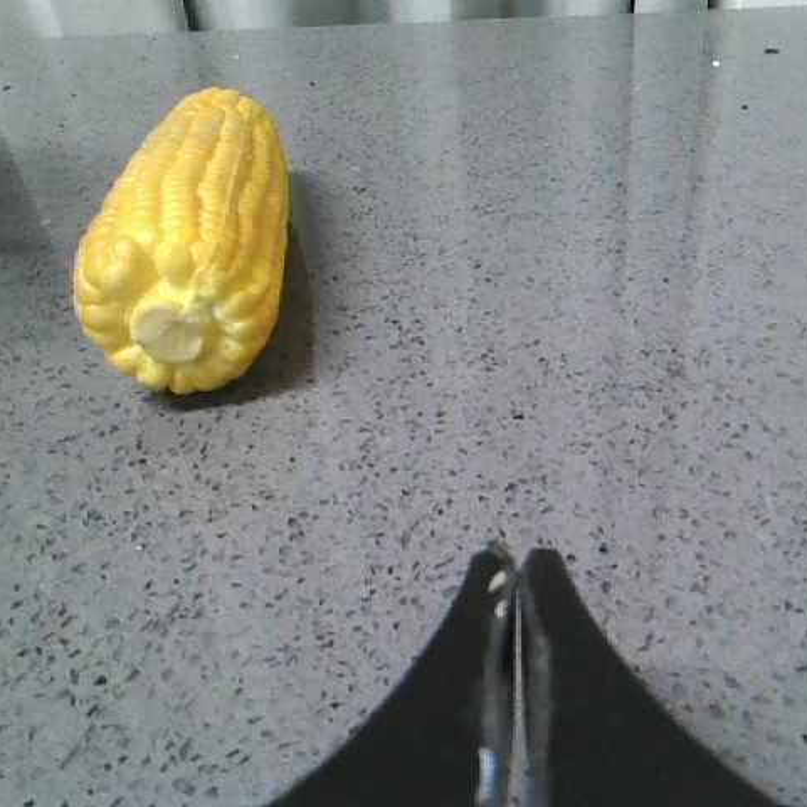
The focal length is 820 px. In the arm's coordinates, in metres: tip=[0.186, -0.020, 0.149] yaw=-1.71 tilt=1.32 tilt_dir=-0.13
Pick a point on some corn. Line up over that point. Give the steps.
Corn: at (184, 244)
Spot straight below the gripper: (531, 767)
Offset right in the image ~ -0.078 m
Offset up in the image ~ 0.107 m
Image right, in the arm's axes = (cos(yaw), sin(yaw)) = (cos(-1.71), sin(-1.71)) = (-0.139, -0.990)
Image up, in the arm's axes = (-sin(yaw), cos(yaw)) = (0.990, -0.139)
Move = offset right * image right + offset up * image up = -0.078 * (-0.139, -0.990) + 0.107 * (0.990, -0.139) = (0.117, 0.062) m
New position = tip + move = (0.186, -0.020) + (0.117, 0.062) = (0.303, 0.042) m
Length of the move = sqrt(0.117**2 + 0.062**2) = 0.132 m
Lined up already (within 0.02 m)? 0.132 >= 0.02, so no
